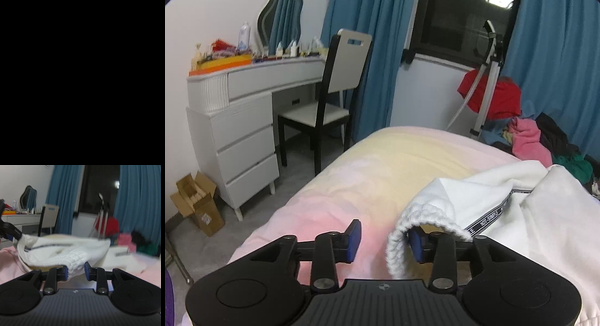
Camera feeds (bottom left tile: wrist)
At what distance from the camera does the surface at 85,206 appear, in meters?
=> 1.888 meters
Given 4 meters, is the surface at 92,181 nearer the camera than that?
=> yes
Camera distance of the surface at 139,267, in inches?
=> 14.9 inches
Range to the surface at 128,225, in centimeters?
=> 143.0 centimeters
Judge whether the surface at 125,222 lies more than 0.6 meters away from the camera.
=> yes
